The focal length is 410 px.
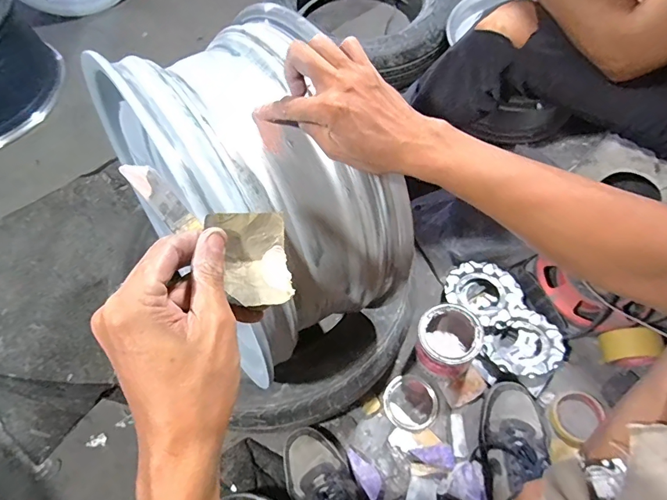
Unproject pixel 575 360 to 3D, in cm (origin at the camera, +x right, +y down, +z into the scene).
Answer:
(45.5, 20.9, 79.2)

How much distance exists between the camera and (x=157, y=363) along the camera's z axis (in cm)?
20.7

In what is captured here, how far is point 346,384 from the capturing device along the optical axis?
2.056 feet

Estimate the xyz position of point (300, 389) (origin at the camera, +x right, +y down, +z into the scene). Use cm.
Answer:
(-4.9, 20.7, 61.0)

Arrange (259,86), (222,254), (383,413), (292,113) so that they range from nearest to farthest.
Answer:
1. (222,254)
2. (292,113)
3. (259,86)
4. (383,413)

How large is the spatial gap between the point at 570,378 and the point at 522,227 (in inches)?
22.13

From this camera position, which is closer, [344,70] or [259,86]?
[344,70]

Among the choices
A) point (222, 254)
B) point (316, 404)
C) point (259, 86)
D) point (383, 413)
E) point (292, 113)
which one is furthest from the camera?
point (383, 413)

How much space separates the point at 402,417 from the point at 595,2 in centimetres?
68.0

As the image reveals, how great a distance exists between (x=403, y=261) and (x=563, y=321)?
0.44m

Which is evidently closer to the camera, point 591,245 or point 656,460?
point 591,245

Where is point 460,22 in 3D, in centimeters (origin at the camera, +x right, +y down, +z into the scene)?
(29.5, -53.2, 97.6)

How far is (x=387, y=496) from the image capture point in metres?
0.69

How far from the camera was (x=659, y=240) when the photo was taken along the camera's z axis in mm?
313

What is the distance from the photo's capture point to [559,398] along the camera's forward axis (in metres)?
0.76

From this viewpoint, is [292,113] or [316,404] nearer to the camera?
[292,113]

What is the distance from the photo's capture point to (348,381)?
0.63m

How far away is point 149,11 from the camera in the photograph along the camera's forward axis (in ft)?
4.24

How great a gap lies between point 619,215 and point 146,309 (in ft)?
1.12

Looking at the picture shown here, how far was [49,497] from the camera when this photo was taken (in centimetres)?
70.1

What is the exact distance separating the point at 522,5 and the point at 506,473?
68.0 cm

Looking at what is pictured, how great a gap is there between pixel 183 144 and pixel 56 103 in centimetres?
110.6

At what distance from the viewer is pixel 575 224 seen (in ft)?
1.10
